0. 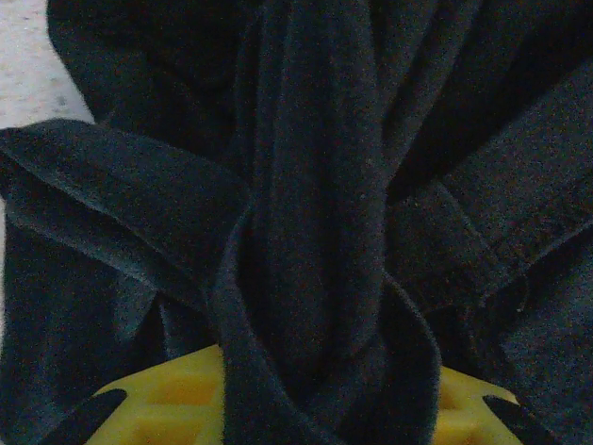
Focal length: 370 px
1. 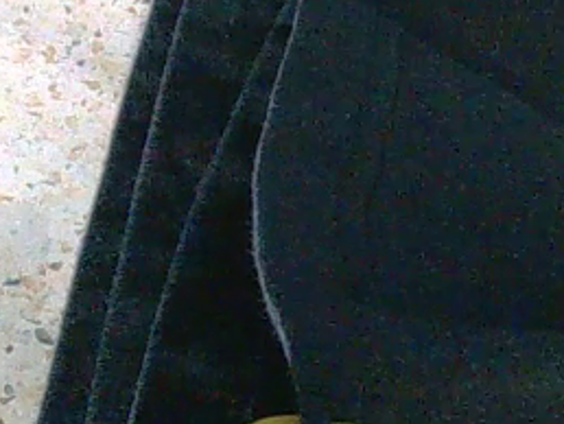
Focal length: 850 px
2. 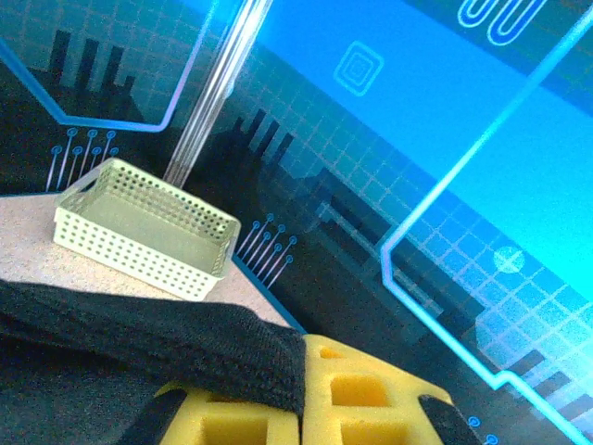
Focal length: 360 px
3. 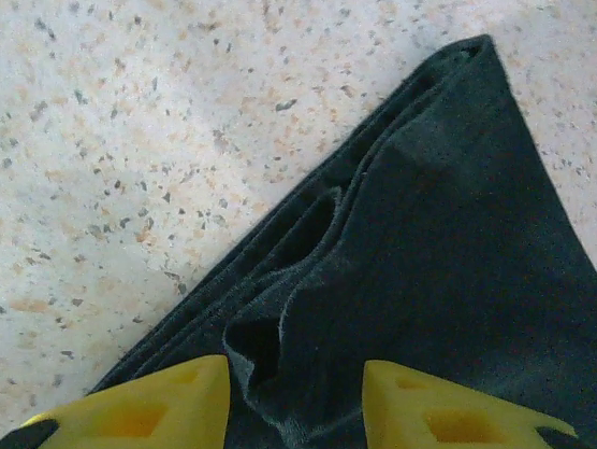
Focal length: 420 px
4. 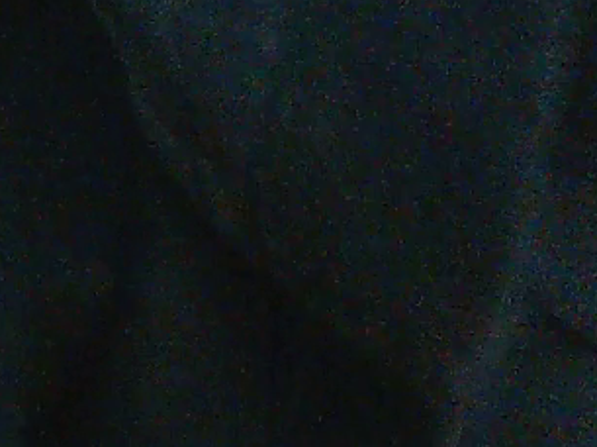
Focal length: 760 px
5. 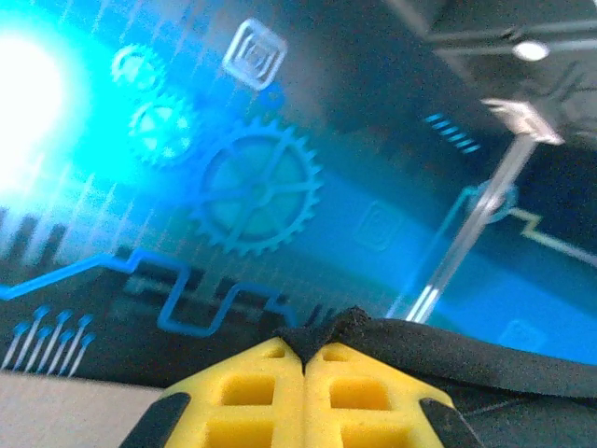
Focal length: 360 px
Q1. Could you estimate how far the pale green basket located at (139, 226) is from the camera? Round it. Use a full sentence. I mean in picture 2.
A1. The pale green basket located at (139, 226) is at a depth of 29 inches.

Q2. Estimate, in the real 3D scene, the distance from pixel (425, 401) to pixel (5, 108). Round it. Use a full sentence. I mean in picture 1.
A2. Pixel (5, 108) lies at a distance from pixel (425, 401) of about 4 inches.

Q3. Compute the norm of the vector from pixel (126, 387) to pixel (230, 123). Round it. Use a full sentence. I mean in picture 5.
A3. A string stretched from pixel (126, 387) to pixel (230, 123) would measure 23 inches.

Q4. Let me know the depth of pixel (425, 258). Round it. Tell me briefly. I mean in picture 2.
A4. The camera sees pixel (425, 258) at a depth of 25 inches.

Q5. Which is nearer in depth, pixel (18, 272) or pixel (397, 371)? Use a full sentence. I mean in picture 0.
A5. Between pixel (397, 371) and pixel (18, 272), the nearer to the camera turns out to be pixel (397, 371).

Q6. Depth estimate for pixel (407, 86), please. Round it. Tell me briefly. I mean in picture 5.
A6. The z-distance from the camera to pixel (407, 86) is 31 inches.

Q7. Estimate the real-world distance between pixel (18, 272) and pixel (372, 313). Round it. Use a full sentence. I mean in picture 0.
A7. The actual distance between pixel (18, 272) and pixel (372, 313) is close to 5 inches.

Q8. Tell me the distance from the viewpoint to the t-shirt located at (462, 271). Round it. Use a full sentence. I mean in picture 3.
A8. Relative to the camera, the t-shirt located at (462, 271) sits at a depth of 7 inches.

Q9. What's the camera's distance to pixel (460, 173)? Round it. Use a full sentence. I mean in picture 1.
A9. As far as I can tell, pixel (460, 173) is 8 inches from the camera.

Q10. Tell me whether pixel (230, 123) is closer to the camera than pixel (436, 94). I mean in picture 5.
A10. Yes.

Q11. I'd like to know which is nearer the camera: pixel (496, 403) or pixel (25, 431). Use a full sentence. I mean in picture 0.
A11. Out of pixel (496, 403) and pixel (25, 431), closest to the camera is pixel (496, 403).

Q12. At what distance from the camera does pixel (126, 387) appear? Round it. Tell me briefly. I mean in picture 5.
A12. Measured from the camera, pixel (126, 387) is 29 inches away.

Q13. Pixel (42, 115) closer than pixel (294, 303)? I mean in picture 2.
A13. Yes.

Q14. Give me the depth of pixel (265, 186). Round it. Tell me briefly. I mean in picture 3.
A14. The distance from the camera to pixel (265, 186) is 5 inches.

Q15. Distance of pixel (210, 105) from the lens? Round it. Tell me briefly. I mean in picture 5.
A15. Measured from the camera, pixel (210, 105) is 25 inches away.

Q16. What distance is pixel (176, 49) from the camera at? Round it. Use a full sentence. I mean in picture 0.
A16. The distance from the camera to pixel (176, 49) comes out to 7 inches.

